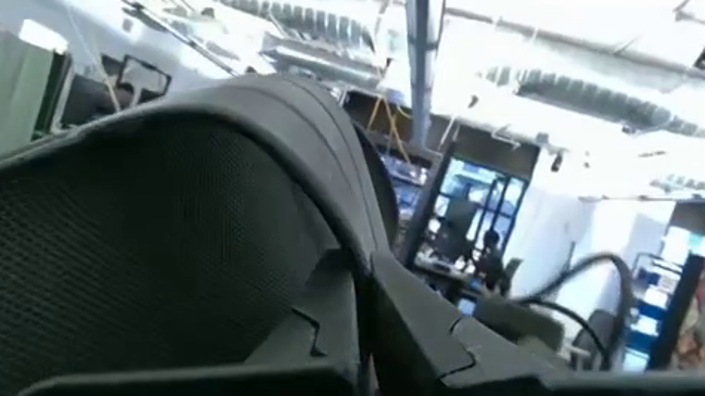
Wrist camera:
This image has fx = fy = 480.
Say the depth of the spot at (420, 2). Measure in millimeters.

2417

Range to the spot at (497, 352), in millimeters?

65

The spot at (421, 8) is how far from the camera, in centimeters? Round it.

249

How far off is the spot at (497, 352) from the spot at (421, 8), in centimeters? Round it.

265

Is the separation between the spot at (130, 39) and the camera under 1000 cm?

Yes

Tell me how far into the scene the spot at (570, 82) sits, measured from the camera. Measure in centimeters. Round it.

415

